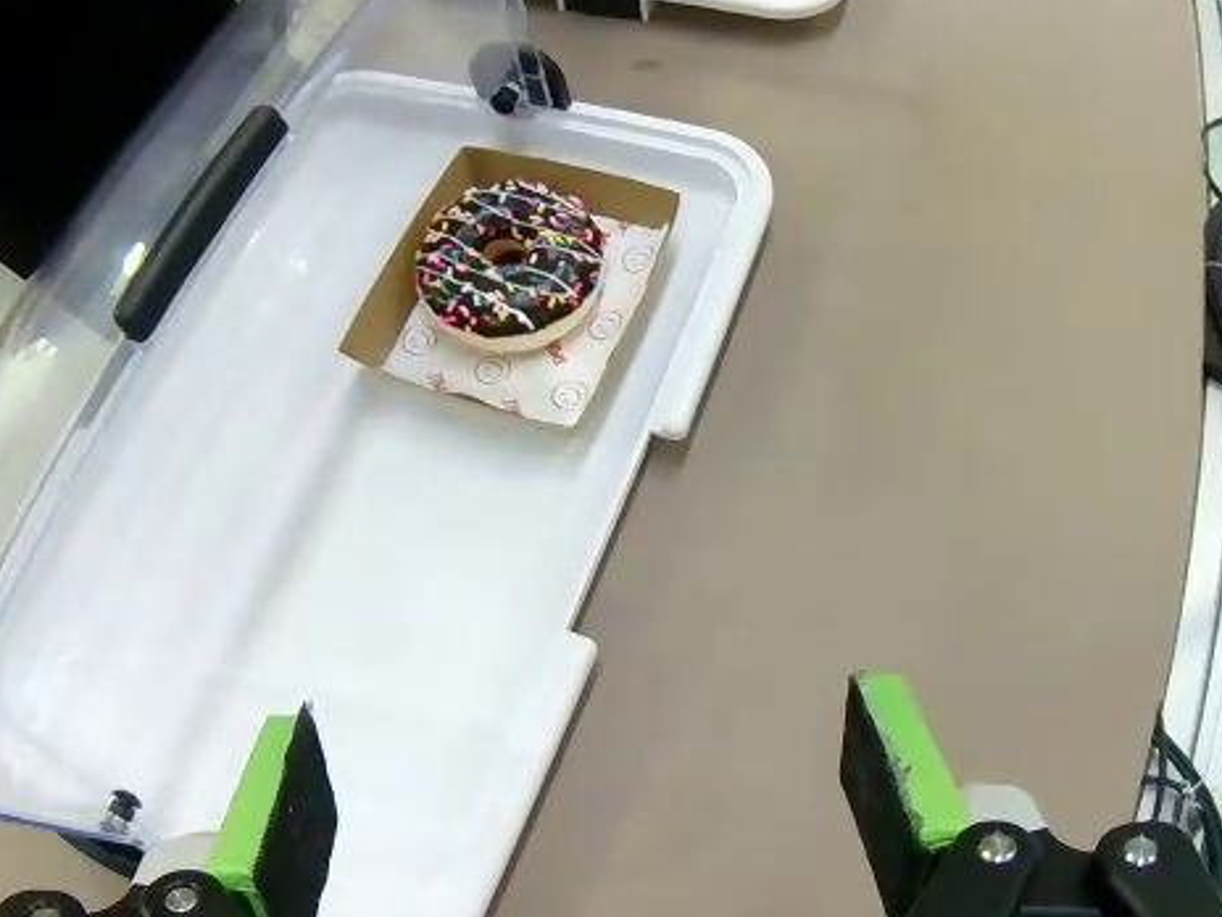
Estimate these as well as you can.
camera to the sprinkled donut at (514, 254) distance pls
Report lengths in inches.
18.9
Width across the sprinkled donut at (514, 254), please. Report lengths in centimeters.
9.3
